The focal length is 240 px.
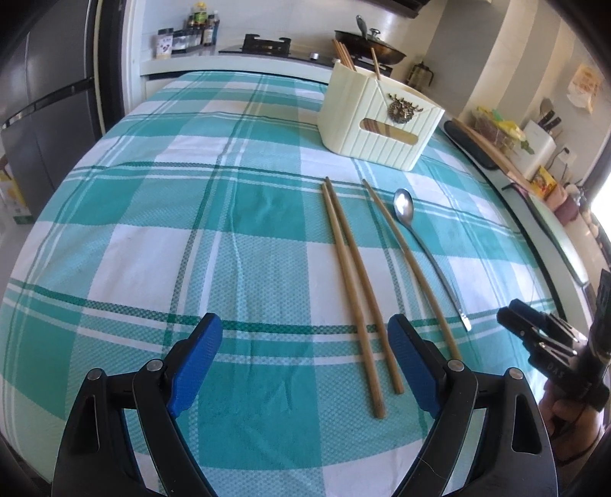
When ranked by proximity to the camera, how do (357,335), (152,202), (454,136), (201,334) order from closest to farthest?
(201,334) → (357,335) → (152,202) → (454,136)

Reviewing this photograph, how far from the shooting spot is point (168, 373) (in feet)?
0.212

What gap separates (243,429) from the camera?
10.6 centimetres

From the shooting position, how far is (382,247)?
22.2 cm

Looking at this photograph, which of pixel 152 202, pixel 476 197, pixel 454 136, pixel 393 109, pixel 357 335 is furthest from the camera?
pixel 454 136

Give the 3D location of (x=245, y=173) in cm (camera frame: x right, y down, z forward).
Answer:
(-6.4, -8.7, 24.3)

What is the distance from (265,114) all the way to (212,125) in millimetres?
104

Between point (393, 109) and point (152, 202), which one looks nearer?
point (152, 202)

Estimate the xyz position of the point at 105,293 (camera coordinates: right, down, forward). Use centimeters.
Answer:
(-14.8, 3.0, 12.8)

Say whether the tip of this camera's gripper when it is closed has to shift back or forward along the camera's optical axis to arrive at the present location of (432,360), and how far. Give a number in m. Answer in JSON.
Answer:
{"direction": "back", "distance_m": 0.059}

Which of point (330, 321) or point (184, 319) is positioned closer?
point (184, 319)

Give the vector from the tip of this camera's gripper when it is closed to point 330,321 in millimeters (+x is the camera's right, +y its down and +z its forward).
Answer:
(20, 14, 34)

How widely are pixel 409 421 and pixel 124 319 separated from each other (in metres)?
0.213

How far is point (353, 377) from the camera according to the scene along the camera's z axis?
5.56 inches

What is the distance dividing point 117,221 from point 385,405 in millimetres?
268

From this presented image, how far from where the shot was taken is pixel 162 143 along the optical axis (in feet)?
0.822

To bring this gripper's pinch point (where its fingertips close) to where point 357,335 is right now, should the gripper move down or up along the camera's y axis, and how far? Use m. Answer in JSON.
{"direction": "down", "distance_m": 0.025}

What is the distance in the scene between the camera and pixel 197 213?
195 mm

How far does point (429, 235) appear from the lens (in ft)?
0.841

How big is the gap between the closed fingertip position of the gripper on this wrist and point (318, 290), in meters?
0.049

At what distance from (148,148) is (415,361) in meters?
0.346

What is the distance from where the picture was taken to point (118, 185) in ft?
0.627

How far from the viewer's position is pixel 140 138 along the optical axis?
0.819 ft

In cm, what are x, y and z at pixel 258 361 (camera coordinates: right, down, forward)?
(-2.8, 6.8, 13.5)

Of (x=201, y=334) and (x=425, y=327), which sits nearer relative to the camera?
(x=201, y=334)

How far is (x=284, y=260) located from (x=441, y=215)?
0.807ft

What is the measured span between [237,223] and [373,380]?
0.541ft
